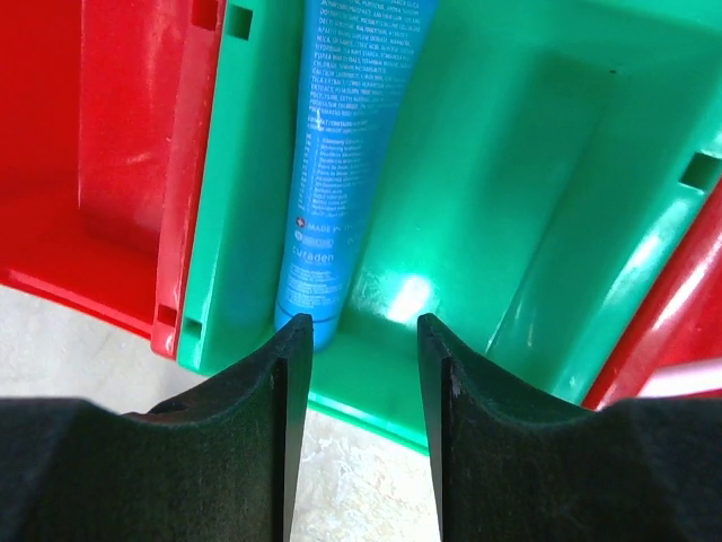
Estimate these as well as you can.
depth at the surface at [672, 106] (millimetres)	111
range offset the surface at [393, 339] behind the surface at [226, 252] (millimetres)	74
distance from camera to the surface at [597, 384] (millimetres)	120
camera proximity the surface at [19, 163] vs the surface at [87, 318]	surface at [19, 163]
camera-to-surface at [234, 461] distance (millimetres)	61
estimated 3D distance, the surface at [226, 252] to the surface at [672, 106] (millimetres)	127
